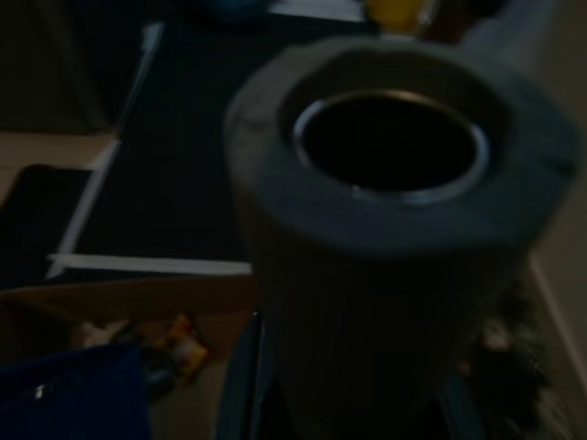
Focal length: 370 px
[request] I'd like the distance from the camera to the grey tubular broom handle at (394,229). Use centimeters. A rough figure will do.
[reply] 4 cm
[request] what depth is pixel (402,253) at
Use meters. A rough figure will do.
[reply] 0.04 m
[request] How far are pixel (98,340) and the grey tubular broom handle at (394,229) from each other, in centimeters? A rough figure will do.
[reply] 79 cm
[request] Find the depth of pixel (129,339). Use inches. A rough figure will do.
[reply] 28 in
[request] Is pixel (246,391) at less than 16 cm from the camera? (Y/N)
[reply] Y
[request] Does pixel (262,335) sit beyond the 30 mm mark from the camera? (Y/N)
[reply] Y
